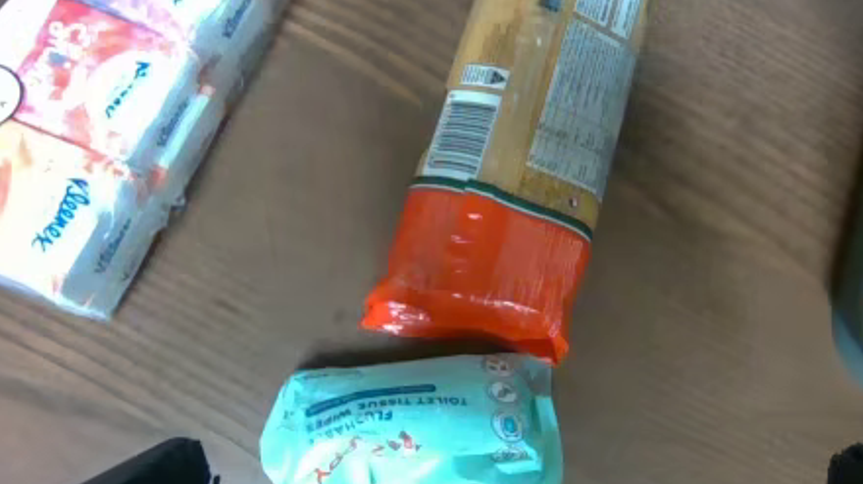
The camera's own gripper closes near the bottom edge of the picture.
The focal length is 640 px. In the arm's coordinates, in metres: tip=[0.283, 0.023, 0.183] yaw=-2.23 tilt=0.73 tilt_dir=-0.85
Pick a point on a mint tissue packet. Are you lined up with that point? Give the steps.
Mint tissue packet: at (416, 451)
Going straight down, the gripper lands at: (446, 444)
Offset right in the picture ≈ -0.010 m
Offset up in the picture ≈ -0.002 m
Picture right, in the arm's axes = (cos(yaw), sin(yaw)) = (cos(-2.23), sin(-2.23)) = (-0.612, -0.790)
Picture up, in the arm's axes = (-sin(yaw), cos(yaw)) = (0.790, -0.612)
Move = offset right × picture right + offset up × picture up = -0.010 × (-0.612, -0.790) + (-0.002) × (0.790, -0.612) = (0.005, 0.009) m
Target = tip + move = (0.283, 0.023) + (0.005, 0.009) = (0.288, 0.032) m
Length of the move = √(0.005² + 0.009²) = 0.010 m
Lined up (within 0.02 m)? 0.010 < 0.02, so yes
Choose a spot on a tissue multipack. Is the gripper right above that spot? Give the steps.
Tissue multipack: at (83, 95)
Going straight down, the gripper lands at: (446, 444)
Offset right in the picture ≈ -0.142 m
Offset up in the picture ≈ 0.126 m
Picture right, in the arm's axes = (cos(yaw), sin(yaw)) = (cos(-2.23), sin(-2.23)) = (-0.612, -0.790)
Picture up, in the arm's axes = (-sin(yaw), cos(yaw)) = (0.790, -0.612)
Move = offset right × picture right + offset up × picture up = -0.142 × (-0.612, -0.790) + 0.126 × (0.790, -0.612) = (0.186, 0.035) m
Target = tip + move = (0.283, 0.023) + (0.186, 0.035) = (0.469, 0.058) m
Length of the move = √(0.186² + 0.035²) = 0.189 m
Lined up (within 0.02 m)? 0.189 ≥ 0.02, so no
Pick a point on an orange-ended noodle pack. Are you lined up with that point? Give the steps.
Orange-ended noodle pack: at (544, 95)
Going straight down, the gripper lands at: (446, 444)
Offset right in the picture ≈ 0.040 m
Offset up in the picture ≈ 0.155 m
Picture right, in the arm's axes = (cos(yaw), sin(yaw)) = (cos(-2.23), sin(-2.23)) = (-0.612, -0.790)
Picture up, in the arm's axes = (-sin(yaw), cos(yaw)) = (0.790, -0.612)
Move = offset right × picture right + offset up × picture up = 0.040 × (-0.612, -0.790) + 0.155 × (0.790, -0.612) = (0.098, -0.126) m
Target = tip + move = (0.283, 0.023) + (0.098, -0.126) = (0.381, -0.103) m
Length of the move = √(0.098² + (-0.126)²) = 0.160 m
Lined up (within 0.02 m)? 0.160 ≥ 0.02, so no
